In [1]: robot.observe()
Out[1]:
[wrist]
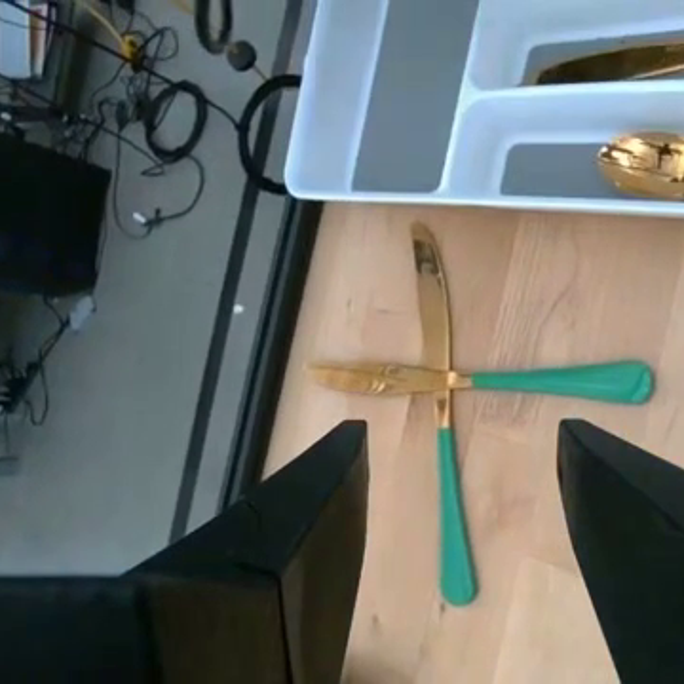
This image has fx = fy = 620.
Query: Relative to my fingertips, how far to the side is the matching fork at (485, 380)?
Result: 32 mm right.
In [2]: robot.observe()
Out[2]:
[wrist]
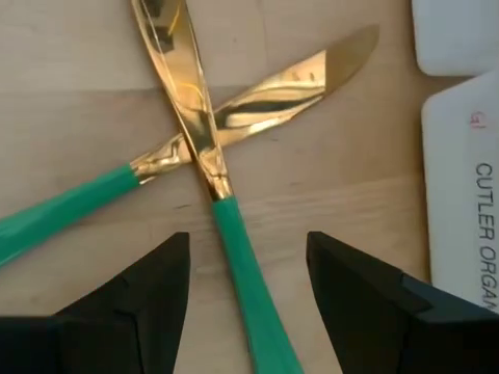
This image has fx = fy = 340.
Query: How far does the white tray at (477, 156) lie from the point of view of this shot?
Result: 136 mm.
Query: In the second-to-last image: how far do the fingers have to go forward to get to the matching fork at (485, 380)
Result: 234 mm.
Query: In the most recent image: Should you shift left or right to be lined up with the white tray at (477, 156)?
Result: Right.
